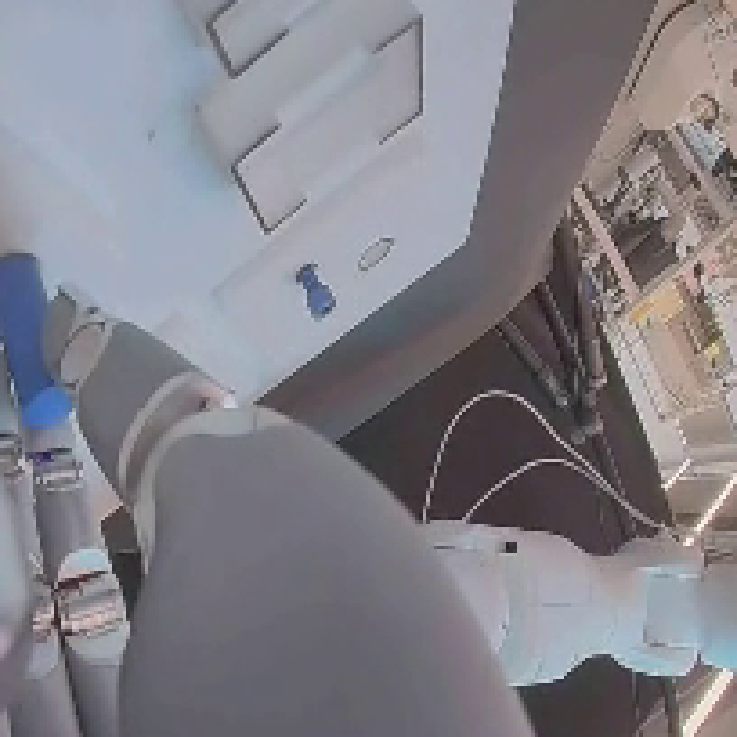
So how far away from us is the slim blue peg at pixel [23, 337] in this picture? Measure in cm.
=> Depth: 10.5 cm.
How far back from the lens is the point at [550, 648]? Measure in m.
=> Close to 0.383 m.
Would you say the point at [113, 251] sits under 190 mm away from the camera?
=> Yes
